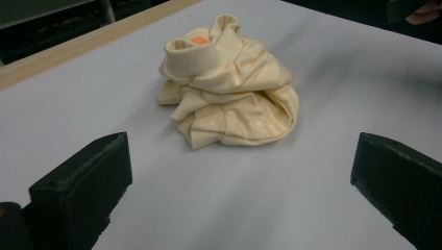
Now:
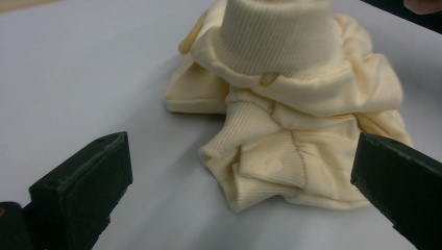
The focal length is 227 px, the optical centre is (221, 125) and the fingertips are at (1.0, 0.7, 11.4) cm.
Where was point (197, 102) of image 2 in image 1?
[173, 97]
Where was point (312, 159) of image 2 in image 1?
[230, 118]
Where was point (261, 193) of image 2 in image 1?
[204, 137]
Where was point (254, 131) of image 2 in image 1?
[193, 104]
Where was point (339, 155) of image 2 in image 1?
[245, 114]
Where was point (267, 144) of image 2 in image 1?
[208, 113]
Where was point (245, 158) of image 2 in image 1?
[195, 121]
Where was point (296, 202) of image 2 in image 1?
[225, 142]
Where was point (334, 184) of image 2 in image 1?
[245, 131]
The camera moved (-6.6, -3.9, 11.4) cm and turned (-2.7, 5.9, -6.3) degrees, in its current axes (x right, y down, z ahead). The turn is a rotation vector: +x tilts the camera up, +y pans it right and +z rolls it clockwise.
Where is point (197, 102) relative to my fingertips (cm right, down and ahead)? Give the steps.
Match in image 1: (173, 97)
Lens distortion: small
With the camera's turn undone = (173, 97) rotated by (2.7, -5.9, 6.3) degrees = (152, 79)
Parallax in x = 152 - 197 = -45 px
Pixels from centre = 152 - 221 = -69 px
Depth = (focal length * move right - pixels from centre * move ahead) / parallax = (227 * (-6.6) - (-69) * 11.4) / (-45) = (-1498.2 - (-786.6)) / (-45) = -711.6 / (-45) = 15.8 cm
Right of the camera = (x - centre x) * depth / focal length = (197 - 221) * 15.8 / 227 = -1.7 cm
Down from the camera = (y - centre y) * depth / focal length = (102 - 125) * 15.8 / 227 = -1.6 cm
From the fingertips = (right, down, depth) - fingertips = (-1.7, -1.6, 15.8) - (1.0, 0.7, 11.4) = (-2.7, -2.3, 4.4) cm
Between the fingers? no
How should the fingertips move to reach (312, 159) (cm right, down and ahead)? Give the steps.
Match in image 1: (230, 118)
Lens distortion: small
With the camera's turn undone = (230, 118) rotated by (2.7, -5.9, 6.3) degrees = (208, 107)
Parallax in x = 208 - 312 = -104 px
Pixels from centre = 208 - 221 = -13 px
Depth = (focal length * move right - pixels from centre * move ahead) / parallax = (227 * (-6.6) - (-13) * 11.4) / (-104) = (-1498.2 - (-148.2)) / (-104) = -1350 / (-104) = 13.0 cm
Right of the camera = (x - centre x) * depth / focal length = (312 - 221) * 13.0 / 227 = 5.2 cm
Down from the camera = (y - centre y) * depth / focal length = (159 - 125) * 13.0 / 227 = 1.9 cm
From the fingertips = (right, down, depth) - fingertips = (5.2, 1.9, 13.0) - (1.0, 0.7, 11.4) = (4.2, 1.2, 1.6) cm
Between the fingers? maybe
